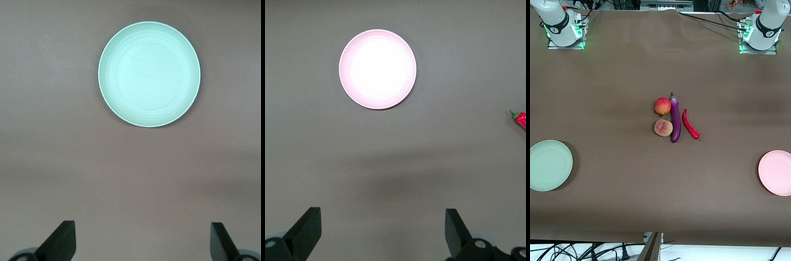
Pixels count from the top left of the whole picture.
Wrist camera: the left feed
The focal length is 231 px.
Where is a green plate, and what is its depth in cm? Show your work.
Position in the image: (150, 73)
Opposite edges: (149, 21), (149, 127)
Span in the image = 127 - 21 = 106 px
Physical span ≈ 23.0 cm
Depth = focal length · physical span / span in the image = 231 · 23.0 / 106 = 50.1 cm
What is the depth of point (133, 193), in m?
0.59
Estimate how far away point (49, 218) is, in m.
0.60
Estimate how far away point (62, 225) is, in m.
0.14
